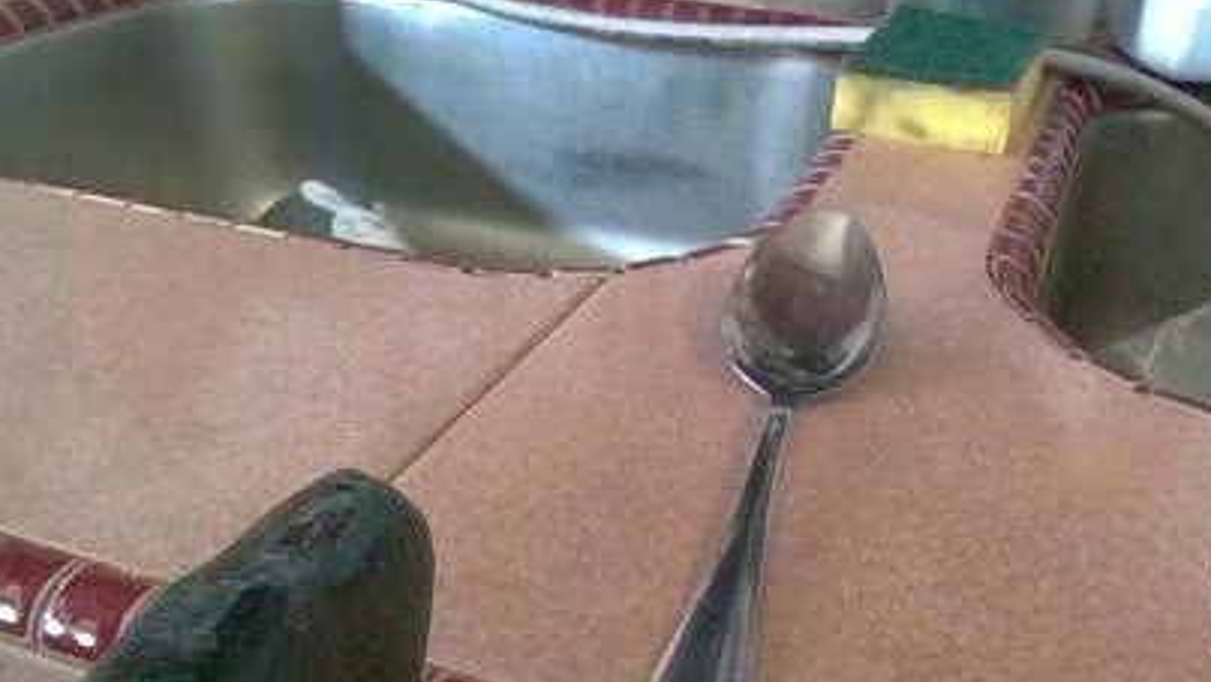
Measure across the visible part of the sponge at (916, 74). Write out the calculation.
Physical size ≈ 7.2 cm
Endpoints: (845, 63), (1038, 93)
Size in pixels = √((1038 - 845)² + (93 - 63)²) = 195 px
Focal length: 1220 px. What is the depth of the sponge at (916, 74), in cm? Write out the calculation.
Distance from the camera = focal length × physical size / size in pixels = 1220 × 7.2 / 195 = 45.0 cm
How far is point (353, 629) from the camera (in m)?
0.083
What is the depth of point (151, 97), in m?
0.633
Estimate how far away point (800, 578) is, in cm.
22.9
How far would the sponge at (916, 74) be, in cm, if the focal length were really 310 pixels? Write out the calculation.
Distance from the camera = focal length × physical size / size in pixels = 310 × 7.2 / 195 = 11.4 cm
